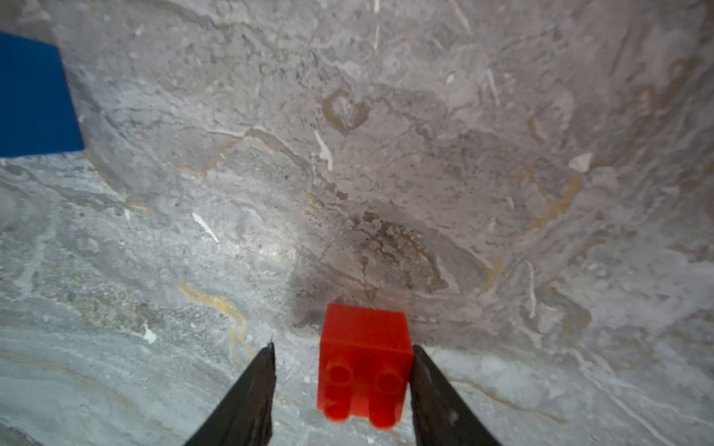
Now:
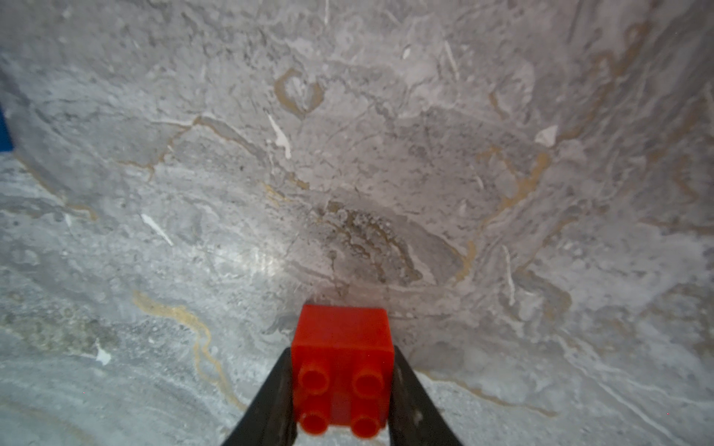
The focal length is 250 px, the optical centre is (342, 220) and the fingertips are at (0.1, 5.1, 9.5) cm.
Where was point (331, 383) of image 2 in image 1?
[354, 378]
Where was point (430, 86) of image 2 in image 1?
[470, 111]
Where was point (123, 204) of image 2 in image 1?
[176, 203]
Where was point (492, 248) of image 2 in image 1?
[517, 264]
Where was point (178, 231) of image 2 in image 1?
[224, 230]
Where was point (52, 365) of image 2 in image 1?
[105, 340]
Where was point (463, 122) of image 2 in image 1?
[499, 146]
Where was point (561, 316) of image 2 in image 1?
[580, 331]
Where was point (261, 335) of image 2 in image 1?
[292, 328]
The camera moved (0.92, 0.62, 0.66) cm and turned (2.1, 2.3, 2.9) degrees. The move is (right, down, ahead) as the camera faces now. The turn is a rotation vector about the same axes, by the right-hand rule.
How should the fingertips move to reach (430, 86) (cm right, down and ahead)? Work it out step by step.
In image 1: (470, 111)
Lens distortion: small, but non-square pixels can throw off triangulation
Estimated depth ≈ 7.6 cm
Right of the camera ≈ 2.7 cm
Down from the camera ≈ -3.8 cm
Offset = (right, down, depth) - fingertips = (2.7, -3.8, 7.6) - (0.1, 5.1, 9.5) = (2.6, -8.9, -1.9) cm
Between the fingers? no
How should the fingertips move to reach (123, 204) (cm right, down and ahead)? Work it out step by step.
In image 1: (176, 203)
Lens distortion: small
Without the rotation = (176, 203) rotated by (-2.1, -2.3, -2.9) degrees = (161, 221)
Shift in x = 161 - 123 = 38 px
Pixels from centre = 161 - 342 = -181 px
Depth = (focal length · move right - pixels from centre · move ahead) / shift = (250 · 0.92 - (-181) · 0.66) / 38 = (230 - (-119.46)) / 38 = 349.46 / 38 = 9.2 cm
Right of the camera = (x - centre x) · depth / focal length = (123 - 342) · 9.2 / 250 = -8.1 cm
Down from the camera = (y - centre y) · depth / focal length = (204 - 220) · 9.2 / 250 = -0.6 cm
Offset = (right, down, depth) - fingertips = (-8.1, -0.6, 9.2) - (0.1, 5.1, 9.5) = (-8.2, -5.7, -0.3) cm
Between the fingers? no
